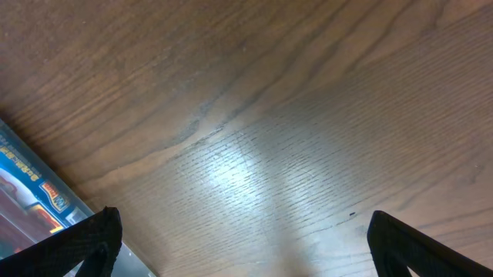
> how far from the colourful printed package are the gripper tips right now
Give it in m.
The colourful printed package sits 0.250 meters from the gripper's fingertips.
